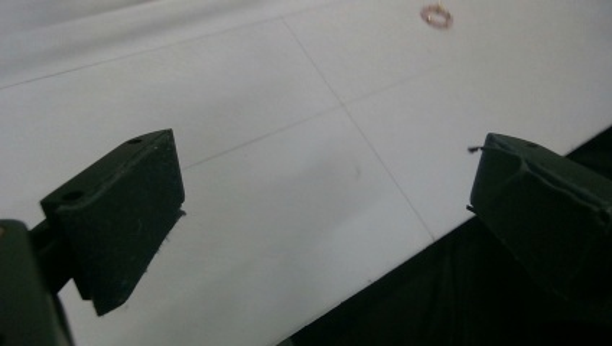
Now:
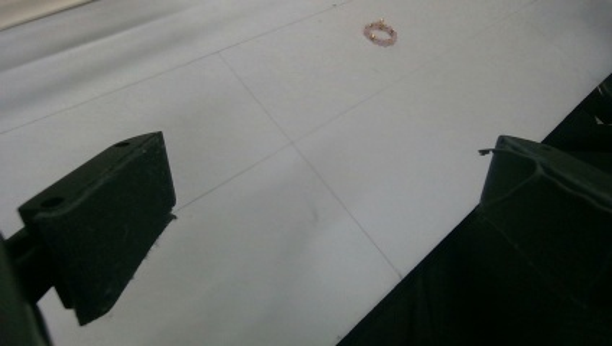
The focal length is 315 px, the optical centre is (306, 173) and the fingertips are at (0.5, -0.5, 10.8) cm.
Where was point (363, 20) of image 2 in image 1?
[421, 2]
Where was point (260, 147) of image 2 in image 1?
[311, 105]
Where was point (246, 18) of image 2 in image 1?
out of view
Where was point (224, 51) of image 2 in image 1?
[286, 17]
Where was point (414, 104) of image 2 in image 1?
[464, 86]
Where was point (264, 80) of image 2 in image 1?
[322, 46]
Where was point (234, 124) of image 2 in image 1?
[289, 82]
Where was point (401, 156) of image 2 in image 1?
[446, 131]
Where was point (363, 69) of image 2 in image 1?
[416, 48]
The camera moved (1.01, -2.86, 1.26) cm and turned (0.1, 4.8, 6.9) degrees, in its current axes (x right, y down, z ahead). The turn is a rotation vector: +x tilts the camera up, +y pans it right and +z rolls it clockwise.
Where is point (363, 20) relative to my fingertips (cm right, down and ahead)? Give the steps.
Match in image 1: (421, 2)
Lens distortion: small
Without the rotation = (421, 2) rotated by (-0.1, -4.8, -6.9) degrees = (371, -4)
Disparity in y = -4 - 20 = -24 px
Pixels from centre = -4 - 173 = -177 px
Depth = (focal length * move down - pixels from centre * move ahead) / disparity = (315 * (-2.86) - (-177) * 1.26) / (-24) = (-900.9 - (-223.02)) / (-24) = -677.88 / (-24) = 28.2 cm
Right of the camera = (x - centre x) * depth / focal length = (363 - 306) * 28.2 / 315 = 5.1 cm
Down from the camera = (y - centre y) * depth / focal length = (20 - 173) * 28.2 / 315 = -13.7 cm
Offset = (right, down, depth) - fingertips = (5.1, -13.7, 28.2) - (0.5, -0.5, 10.8) = (4.6, -13.2, 17.4) cm
If I closed now, would that point be between the fingertips? no
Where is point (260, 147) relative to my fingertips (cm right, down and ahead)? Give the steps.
Match in image 1: (311, 105)
Lens distortion: small
Without the rotation = (311, 105) rotated by (-0.1, -4.8, -6.9) degrees = (276, 107)
Disparity in y = 107 - 147 = -40 px
Pixels from centre = 107 - 173 = -66 px
Depth = (focal length * move down - pixels from centre * move ahead) / disparity = (315 * (-2.86) - (-66) * 1.26) / (-40) = (-900.9 - (-83.16)) / (-40) = -817.74 / (-40) = 20.4 cm
Right of the camera = (x - centre x) * depth / focal length = (260 - 306) * 20.4 / 315 = -3.0 cm
Down from the camera = (y - centre y) * depth / focal length = (147 - 173) * 20.4 / 315 = -1.7 cm
Offset = (right, down, depth) - fingertips = (-3.0, -1.7, 20.4) - (0.5, -0.5, 10.8) = (-3.5, -1.2, 9.6) cm
If I closed now, would that point be between the fingertips? no
